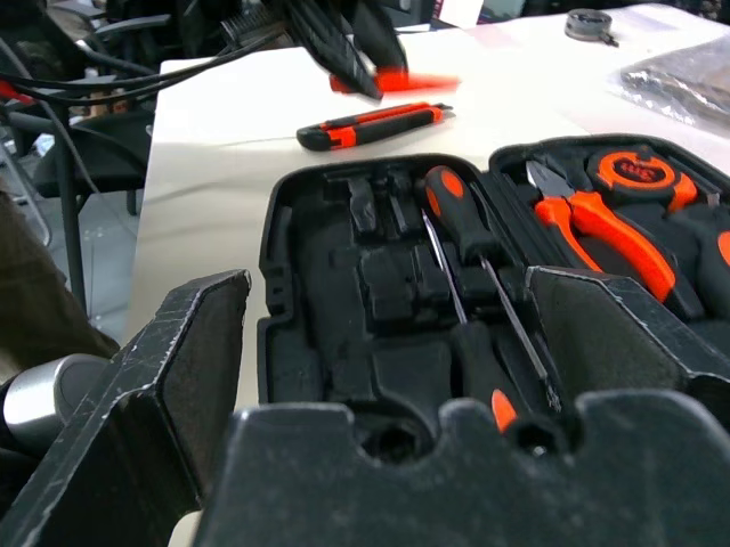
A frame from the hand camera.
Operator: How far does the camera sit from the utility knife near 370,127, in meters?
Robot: 0.404 meters
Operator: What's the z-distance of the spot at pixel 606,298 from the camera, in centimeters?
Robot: 7.2 centimeters
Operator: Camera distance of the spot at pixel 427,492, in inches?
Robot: 1.6 inches
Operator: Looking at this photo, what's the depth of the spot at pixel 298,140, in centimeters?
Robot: 40.3 centimeters
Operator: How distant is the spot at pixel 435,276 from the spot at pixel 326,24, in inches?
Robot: 6.3 inches
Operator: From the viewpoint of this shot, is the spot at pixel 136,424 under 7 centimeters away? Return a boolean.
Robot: true
